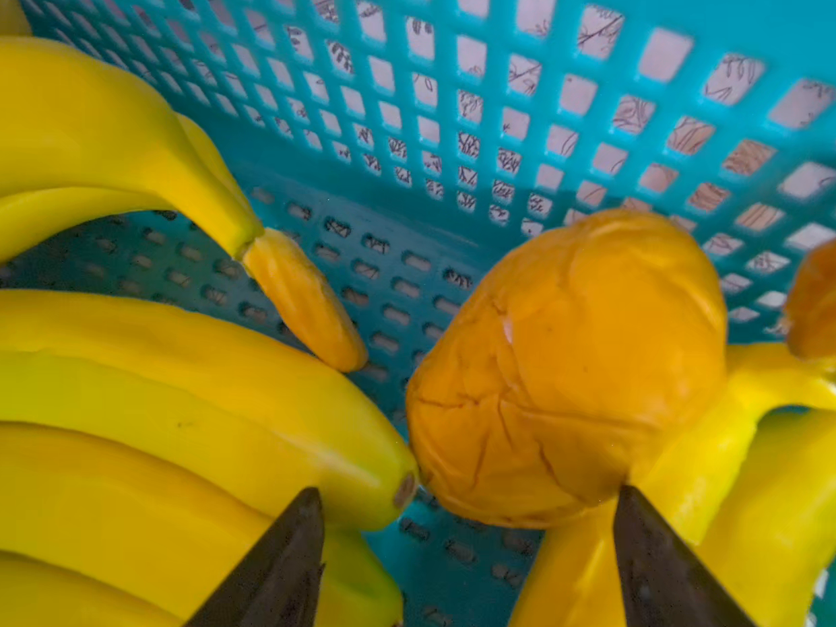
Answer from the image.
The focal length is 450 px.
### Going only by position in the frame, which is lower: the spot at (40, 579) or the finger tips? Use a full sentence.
The spot at (40, 579) is lower in the frame.

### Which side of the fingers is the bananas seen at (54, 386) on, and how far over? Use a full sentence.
To line the gripper up with the bananas seen at (54, 386), it needs to move 9.1 centimeters left.

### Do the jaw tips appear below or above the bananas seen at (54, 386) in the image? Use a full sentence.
The jaw tips appear below the bananas seen at (54, 386) in the image.

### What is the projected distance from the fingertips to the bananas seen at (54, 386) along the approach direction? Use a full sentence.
The fingertips would draw even with the bananas seen at (54, 386) after a forward move of 1.6 centimeters.

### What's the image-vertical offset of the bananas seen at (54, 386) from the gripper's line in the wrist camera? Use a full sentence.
In the gripper's own frame, the bananas seen at (54, 386)'s up/down displacement from the approach line is 1.8 centimeters up.

